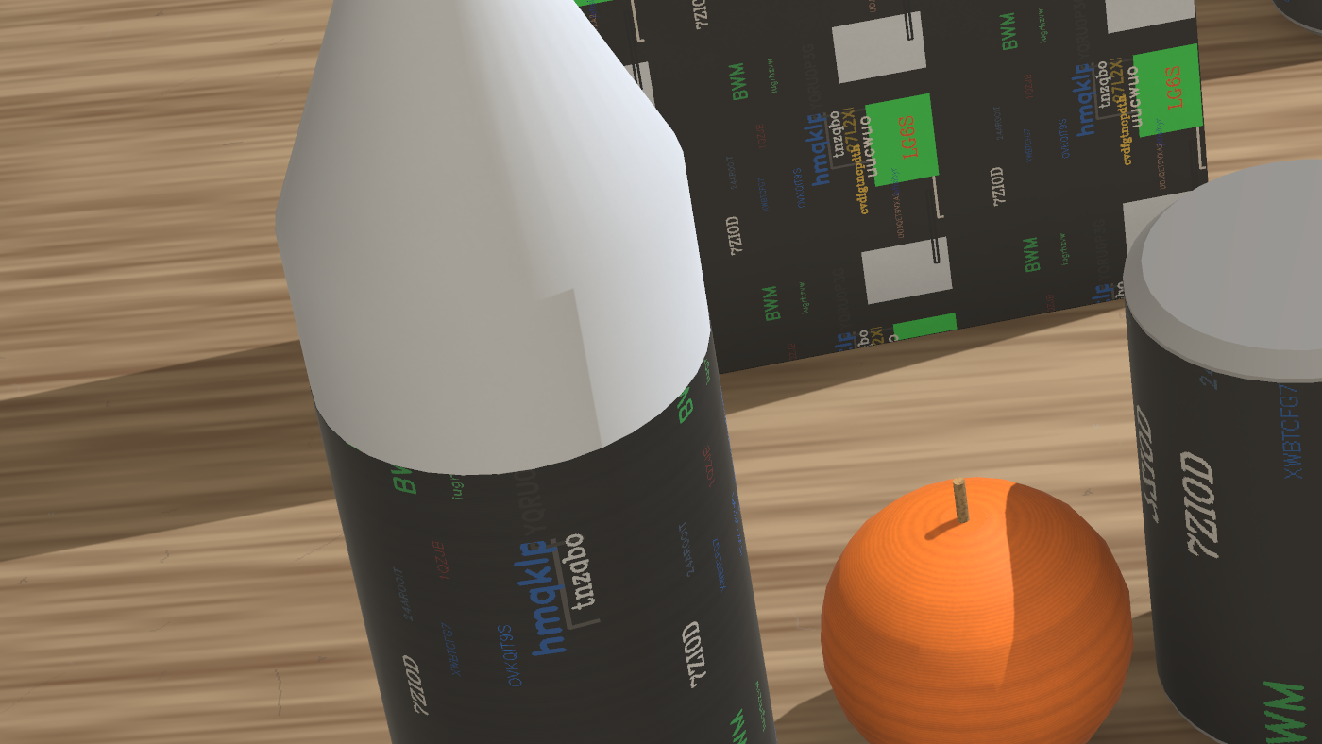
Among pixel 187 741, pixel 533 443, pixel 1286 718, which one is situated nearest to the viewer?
pixel 533 443

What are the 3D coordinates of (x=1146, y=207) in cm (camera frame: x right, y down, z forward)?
(11.6, -4.0, 103.4)

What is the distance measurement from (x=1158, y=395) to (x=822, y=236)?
17.4cm

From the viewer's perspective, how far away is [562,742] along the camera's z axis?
0.818 meters

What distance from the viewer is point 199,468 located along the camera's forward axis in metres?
1.046

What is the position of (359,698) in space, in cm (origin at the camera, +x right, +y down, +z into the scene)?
(-6.8, 7.3, 96.9)

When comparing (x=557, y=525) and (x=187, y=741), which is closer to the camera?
(x=557, y=525)

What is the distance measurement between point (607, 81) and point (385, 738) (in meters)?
0.236

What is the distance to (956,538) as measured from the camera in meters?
0.889

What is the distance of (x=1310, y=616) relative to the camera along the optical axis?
2.881ft

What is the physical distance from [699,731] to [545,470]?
3.03 inches

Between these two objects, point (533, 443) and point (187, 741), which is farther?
point (187, 741)

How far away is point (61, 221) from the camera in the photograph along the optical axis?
1141 mm

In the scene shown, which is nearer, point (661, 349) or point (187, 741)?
point (661, 349)

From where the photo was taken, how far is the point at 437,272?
0.757 meters

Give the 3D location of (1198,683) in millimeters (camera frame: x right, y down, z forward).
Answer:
(113, 65, 907)

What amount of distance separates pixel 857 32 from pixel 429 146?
0.856 ft

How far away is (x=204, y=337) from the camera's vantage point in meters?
1.090

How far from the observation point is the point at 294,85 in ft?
3.872

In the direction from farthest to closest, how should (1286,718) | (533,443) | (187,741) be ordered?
(187,741) → (1286,718) → (533,443)

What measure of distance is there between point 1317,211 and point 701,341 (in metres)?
0.153

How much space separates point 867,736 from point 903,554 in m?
0.042

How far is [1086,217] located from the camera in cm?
103.4
